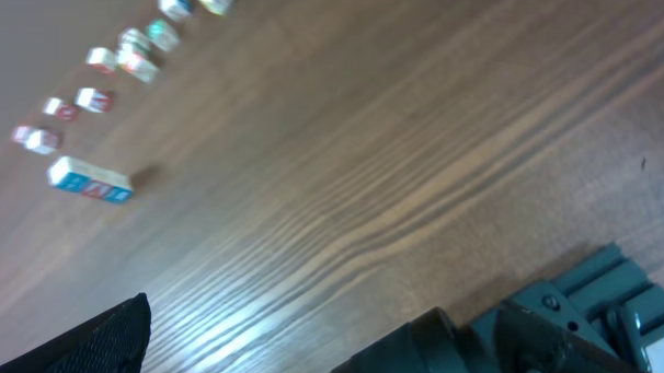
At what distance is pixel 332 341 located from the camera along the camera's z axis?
32.9cm

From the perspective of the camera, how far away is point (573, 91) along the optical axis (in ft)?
1.023

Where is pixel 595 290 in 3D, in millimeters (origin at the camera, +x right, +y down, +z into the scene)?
(185, 73, 253)

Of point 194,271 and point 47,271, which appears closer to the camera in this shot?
point 194,271

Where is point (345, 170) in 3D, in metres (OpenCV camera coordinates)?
(0.014, -0.017, 0.376)

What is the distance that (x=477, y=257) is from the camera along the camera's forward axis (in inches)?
11.93

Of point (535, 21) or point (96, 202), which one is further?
point (96, 202)

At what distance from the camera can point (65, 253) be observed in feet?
1.703

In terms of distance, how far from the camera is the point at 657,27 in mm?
301

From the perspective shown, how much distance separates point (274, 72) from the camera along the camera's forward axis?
1.499ft

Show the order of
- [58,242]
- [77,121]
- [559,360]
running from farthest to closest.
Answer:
[77,121] > [58,242] > [559,360]

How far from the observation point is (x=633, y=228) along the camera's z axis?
0.880 ft

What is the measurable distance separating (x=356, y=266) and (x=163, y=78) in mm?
433

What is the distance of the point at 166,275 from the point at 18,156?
494 mm

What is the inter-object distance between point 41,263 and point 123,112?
0.268 m

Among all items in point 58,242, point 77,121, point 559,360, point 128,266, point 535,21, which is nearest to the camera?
point 559,360

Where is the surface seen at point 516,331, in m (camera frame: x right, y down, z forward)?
(0.044, 0.034, 0.085)

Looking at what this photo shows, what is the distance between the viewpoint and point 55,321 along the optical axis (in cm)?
48.4

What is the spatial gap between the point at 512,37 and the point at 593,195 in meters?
0.167

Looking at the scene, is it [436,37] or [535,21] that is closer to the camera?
[535,21]

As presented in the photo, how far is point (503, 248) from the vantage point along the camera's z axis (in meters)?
0.297

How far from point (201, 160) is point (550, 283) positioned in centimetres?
40.2

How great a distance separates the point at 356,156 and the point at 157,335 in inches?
12.22
